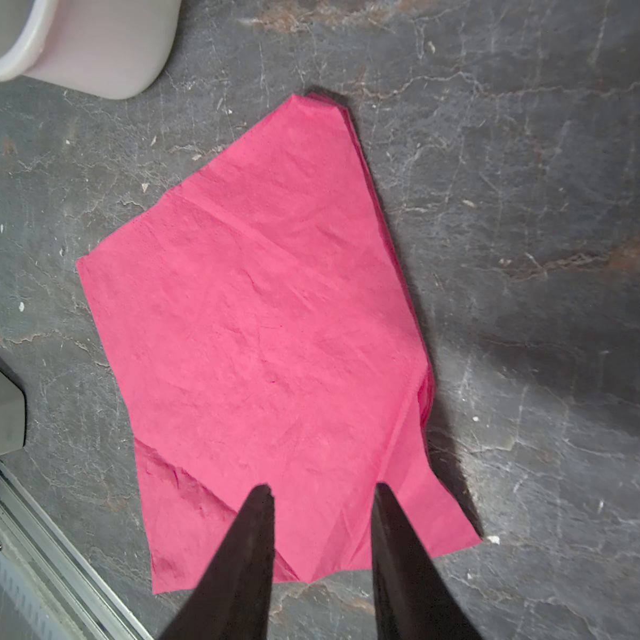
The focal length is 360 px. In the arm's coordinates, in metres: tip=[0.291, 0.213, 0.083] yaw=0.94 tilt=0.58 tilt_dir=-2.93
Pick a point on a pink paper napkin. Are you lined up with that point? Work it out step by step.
Pink paper napkin: pixel (247, 294)
Spot straight below the gripper: (385, 417)
Gap right in the picture ≈ -0.071 m
Gap up in the picture ≈ 0.048 m
Picture right, in the arm's axes = (cos(yaw), sin(yaw)) = (cos(0.94), sin(0.94)) = (0.590, 0.808)
Picture up, in the arm's axes = (-sin(yaw), cos(yaw)) = (-0.808, 0.590)
Move = gap right × picture right + gap up × picture up = -0.071 × (0.590, 0.808) + 0.048 × (-0.808, 0.590) = (-0.081, -0.029) m
New position = tip + move = (0.291, 0.213) + (-0.081, -0.029) = (0.210, 0.184) m
Length of the move = √((-0.081)² + (-0.029)²) = 0.086 m
Lined up (within 0.02 m)? 0.086 ≥ 0.02, so no
